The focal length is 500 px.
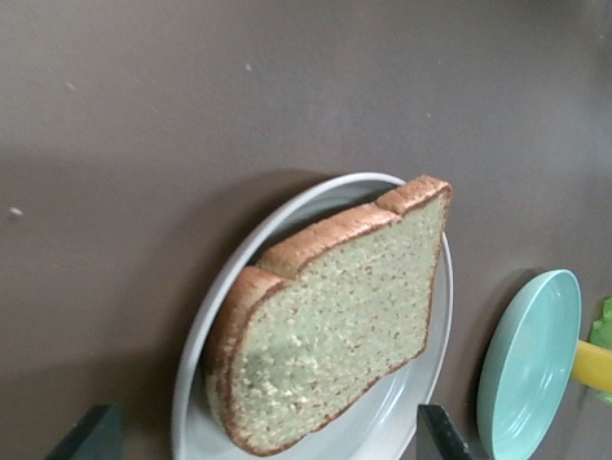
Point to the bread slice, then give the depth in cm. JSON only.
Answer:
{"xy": [330, 316], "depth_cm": 22.8}

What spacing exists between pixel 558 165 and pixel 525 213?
0.076 m

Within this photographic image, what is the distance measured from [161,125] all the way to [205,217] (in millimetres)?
43

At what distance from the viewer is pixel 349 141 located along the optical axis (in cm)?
26.8

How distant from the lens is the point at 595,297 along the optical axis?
2.258 ft

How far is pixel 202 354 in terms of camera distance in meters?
0.207

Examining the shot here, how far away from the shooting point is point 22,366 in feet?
0.564

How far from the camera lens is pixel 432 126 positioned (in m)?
0.321

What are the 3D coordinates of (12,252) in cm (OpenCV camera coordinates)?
(-9.6, 0.7, 16.3)

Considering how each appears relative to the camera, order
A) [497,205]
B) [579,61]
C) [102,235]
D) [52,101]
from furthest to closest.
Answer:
[579,61] > [497,205] > [102,235] > [52,101]

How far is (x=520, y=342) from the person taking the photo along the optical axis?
1.633ft

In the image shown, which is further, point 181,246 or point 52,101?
point 181,246

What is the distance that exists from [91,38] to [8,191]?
0.057 m

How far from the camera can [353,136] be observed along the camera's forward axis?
269mm

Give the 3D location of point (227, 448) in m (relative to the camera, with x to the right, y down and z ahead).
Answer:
(-0.038, 0.104, 0.238)

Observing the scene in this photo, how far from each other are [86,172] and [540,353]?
1.683 ft

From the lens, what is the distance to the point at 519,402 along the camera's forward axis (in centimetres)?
52.3

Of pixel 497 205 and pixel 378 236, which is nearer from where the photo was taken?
pixel 378 236
